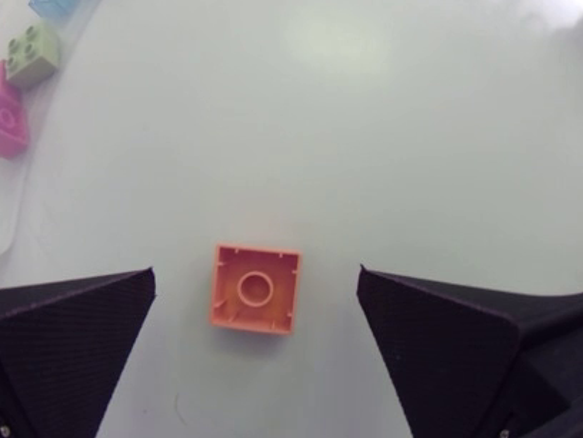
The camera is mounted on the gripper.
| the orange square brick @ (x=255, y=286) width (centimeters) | 3.1 |
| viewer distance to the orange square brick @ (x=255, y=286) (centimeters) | 12.0 |
